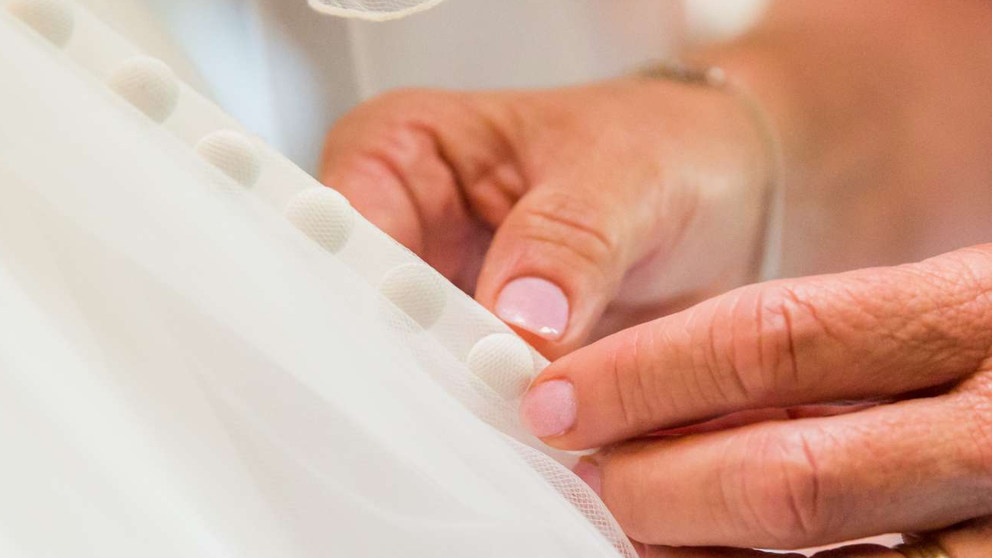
Input: Which of the delicate chain bracelet at (768, 142) or the spot at (110, 221) is the shorter distance from the camera?
Output: The spot at (110, 221).
Input: Compare the depth of the spot at (825, 178) and the spot at (393, 145); which is closer to the camera?
Output: The spot at (393, 145).
Input: For this image, determine the depth of the spot at (114, 84). Answer in mm. Roughly is fine. Don't use digits.
Output: Two hundred forty-two millimetres.
Input: How far is the spot at (110, 221) located from the delicate chain bracelet at (768, 142), in mm? Roughly is fine. Don't use digits.
Output: One hundred ninety-two millimetres.
